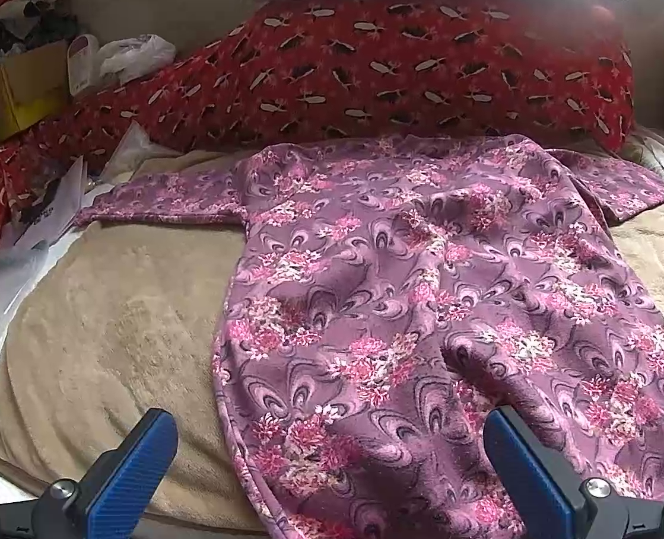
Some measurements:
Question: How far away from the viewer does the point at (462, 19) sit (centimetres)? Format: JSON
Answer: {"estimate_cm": 48.4}

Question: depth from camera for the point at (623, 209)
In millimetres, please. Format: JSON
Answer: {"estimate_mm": 378}

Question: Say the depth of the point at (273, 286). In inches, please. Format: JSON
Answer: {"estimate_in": 12.0}

